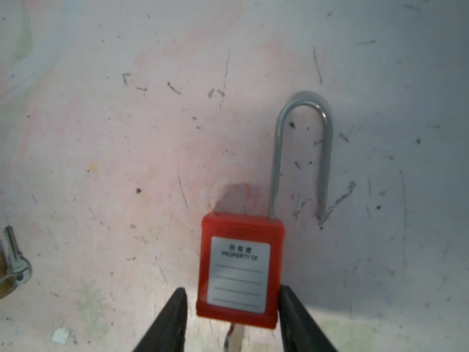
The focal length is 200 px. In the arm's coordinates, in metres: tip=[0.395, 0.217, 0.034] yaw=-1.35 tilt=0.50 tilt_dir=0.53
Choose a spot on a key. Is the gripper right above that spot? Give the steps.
Key: at (233, 338)
Spot straight below the gripper: (227, 297)
Error right in the image ≈ 0.000 m
Error up in the image ≈ -0.032 m
Image right, in the arm's axes = (cos(yaw), sin(yaw)) = (cos(-1.35), sin(-1.35)) = (0.219, -0.976)
Image up, in the arm's axes = (-sin(yaw), cos(yaw)) = (0.976, 0.219)
Move = error right × image right + error up × image up = 0.000 × (0.219, -0.976) + (-0.032) × (0.976, 0.219) = (-0.031, -0.007) m
Target = tip + move = (0.395, 0.217) + (-0.031, -0.007) = (0.364, 0.210) m
Distance to move = √((-0.031)² + (-0.007)²) = 0.032 m
Lined up (within 0.02 m)? 0.032 ≥ 0.02, so no
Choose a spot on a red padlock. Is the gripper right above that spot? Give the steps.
Red padlock: at (239, 267)
Spot straight below the gripper: (227, 297)
Error right in the image ≈ 0.006 m
Error up in the image ≈ 0.015 m
Image right, in the arm's axes = (cos(yaw), sin(yaw)) = (cos(-1.35), sin(-1.35)) = (0.219, -0.976)
Image up, in the arm's axes = (-sin(yaw), cos(yaw)) = (0.976, 0.219)
Move = error right × image right + error up × image up = 0.006 × (0.219, -0.976) + 0.015 × (0.976, 0.219) = (0.016, -0.003) m
Target = tip + move = (0.395, 0.217) + (0.016, -0.003) = (0.411, 0.214) m
Distance to move = √(0.016² + (-0.003)²) = 0.016 m
Lined up (within 0.02 m)? 0.016 < 0.02, so yes
